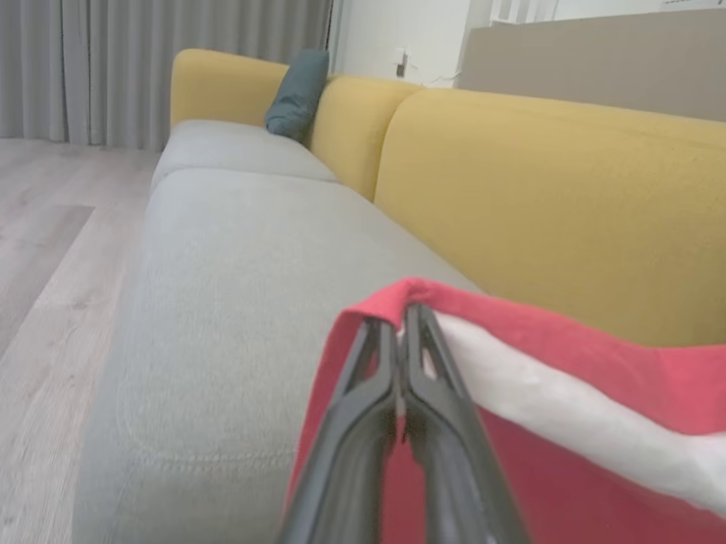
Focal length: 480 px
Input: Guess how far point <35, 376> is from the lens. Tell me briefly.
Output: It's 0.969m away.
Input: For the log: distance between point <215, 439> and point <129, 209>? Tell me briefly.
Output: That's roughly 1.928m.
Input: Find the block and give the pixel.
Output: No block in view, so I can't say.
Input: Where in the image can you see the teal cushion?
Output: <299, 95>
